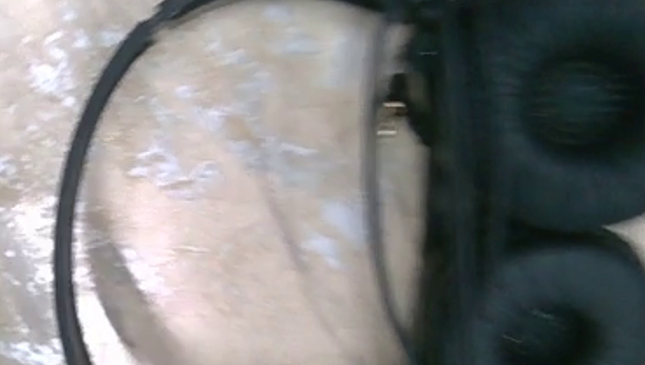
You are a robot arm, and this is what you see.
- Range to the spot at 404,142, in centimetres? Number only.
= 24.3
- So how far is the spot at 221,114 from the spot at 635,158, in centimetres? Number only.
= 11.2
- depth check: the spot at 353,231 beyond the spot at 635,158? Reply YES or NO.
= YES
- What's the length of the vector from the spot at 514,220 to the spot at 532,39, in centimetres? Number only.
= 4.7
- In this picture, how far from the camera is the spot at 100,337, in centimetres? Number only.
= 24.5
